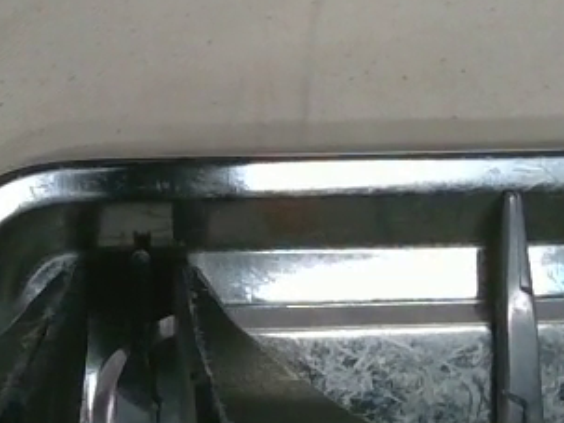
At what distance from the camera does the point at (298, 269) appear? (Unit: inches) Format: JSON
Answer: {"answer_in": 5.9}
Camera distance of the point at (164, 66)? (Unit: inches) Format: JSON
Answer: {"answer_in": 5.4}
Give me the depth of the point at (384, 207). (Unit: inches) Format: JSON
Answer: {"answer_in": 5.8}
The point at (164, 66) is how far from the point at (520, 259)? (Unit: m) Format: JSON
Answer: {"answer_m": 0.080}
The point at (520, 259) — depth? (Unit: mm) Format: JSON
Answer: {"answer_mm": 153}
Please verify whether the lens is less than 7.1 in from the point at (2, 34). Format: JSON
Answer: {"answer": true}
